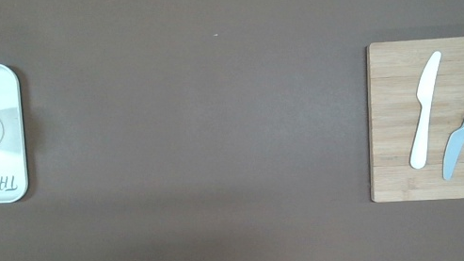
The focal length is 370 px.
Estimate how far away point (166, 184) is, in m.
0.580
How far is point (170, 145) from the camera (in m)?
0.574
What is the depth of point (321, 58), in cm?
55.3
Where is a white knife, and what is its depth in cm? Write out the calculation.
Position in the image: (429, 73)
Edges: (415, 168), (431, 55)
Size in the image = √((431 - 415)² + (168 - 55)²) = 114 px
Actual size ≈ 16.7 cm
Distance from the camera = focal length · actual size / size in the image = 370 · 16.7 / 114 = 54.2 cm
